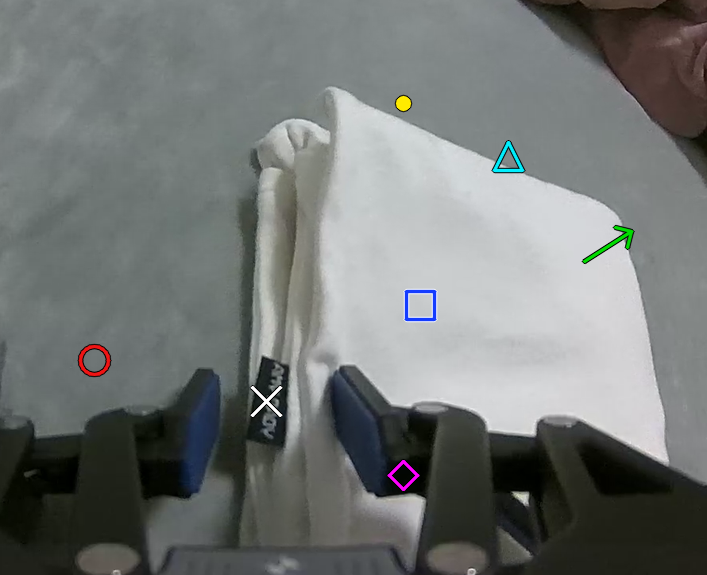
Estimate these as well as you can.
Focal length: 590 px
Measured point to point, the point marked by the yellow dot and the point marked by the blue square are 5.8in apart.
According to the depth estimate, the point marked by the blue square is 6.9in from the camera.
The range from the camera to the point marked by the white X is 6.1in.
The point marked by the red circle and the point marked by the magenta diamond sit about 3.9in from each other.
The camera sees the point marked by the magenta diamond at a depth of 4.0in.
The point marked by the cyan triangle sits 12.2in from the camera.
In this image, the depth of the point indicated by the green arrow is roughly 13.3in.
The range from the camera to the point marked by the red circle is 6.1in.
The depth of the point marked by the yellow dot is 11.3in.
